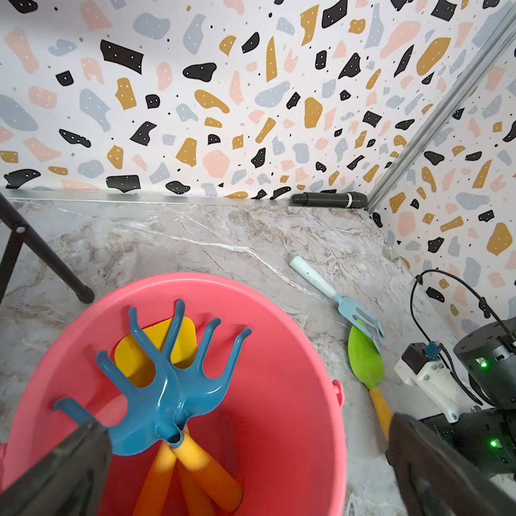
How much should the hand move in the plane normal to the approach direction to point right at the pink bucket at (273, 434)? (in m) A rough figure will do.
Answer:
0.02 m right; 0.17 m down
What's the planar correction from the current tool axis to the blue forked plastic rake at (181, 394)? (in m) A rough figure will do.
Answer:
0.06 m left; 0.13 m down
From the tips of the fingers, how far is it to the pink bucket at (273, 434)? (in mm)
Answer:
212 mm
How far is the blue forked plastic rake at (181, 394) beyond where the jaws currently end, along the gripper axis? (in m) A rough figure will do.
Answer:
0.12 m
